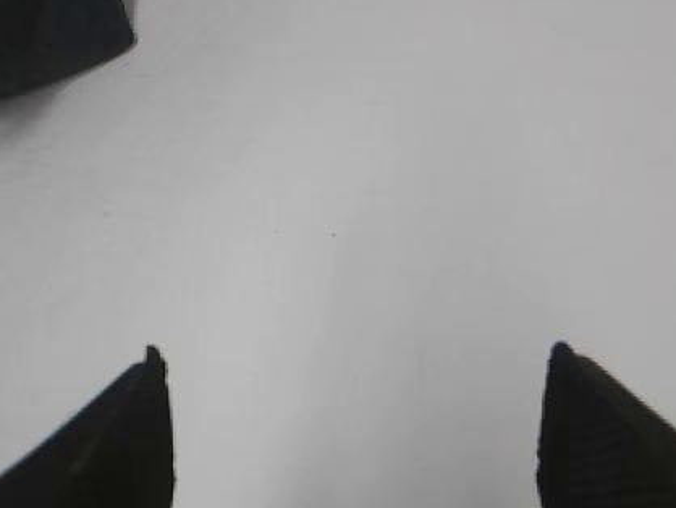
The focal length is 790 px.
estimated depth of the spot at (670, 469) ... 3.3 inches.
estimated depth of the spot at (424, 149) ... 17.5 inches.
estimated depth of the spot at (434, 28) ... 19.7 inches.
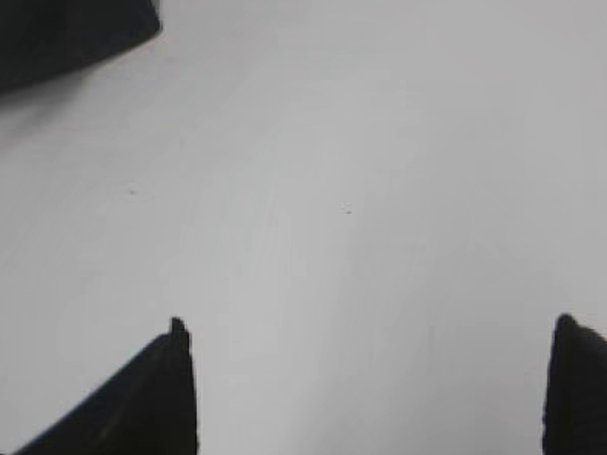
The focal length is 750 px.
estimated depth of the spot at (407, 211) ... 16.1 inches.
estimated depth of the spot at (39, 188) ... 16.6 inches.
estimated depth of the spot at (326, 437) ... 13.5 inches.
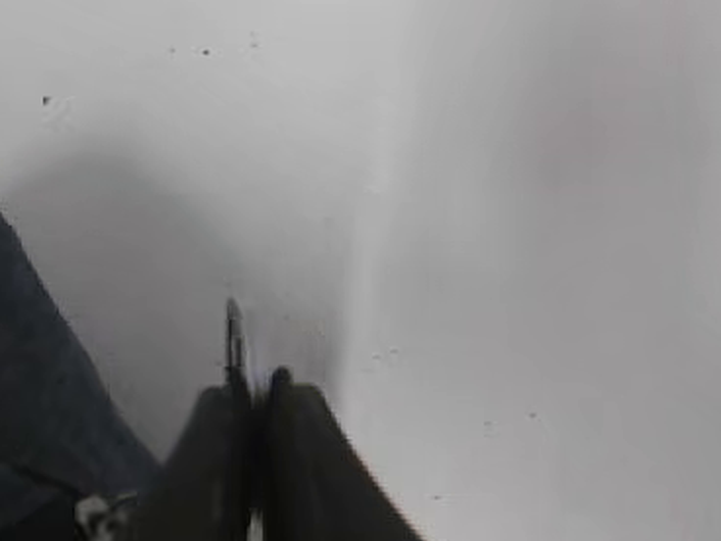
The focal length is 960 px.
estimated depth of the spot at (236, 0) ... 11.0 inches.
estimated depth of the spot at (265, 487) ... 4.2 inches.
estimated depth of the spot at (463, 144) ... 10.3 inches.
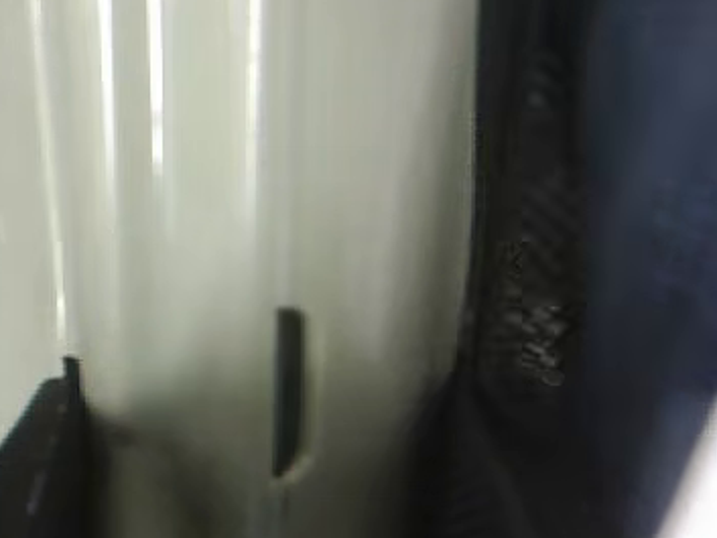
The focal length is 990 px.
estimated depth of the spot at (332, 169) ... 3.5 inches.
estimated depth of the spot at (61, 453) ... 3.7 inches.
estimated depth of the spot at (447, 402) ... 4.2 inches.
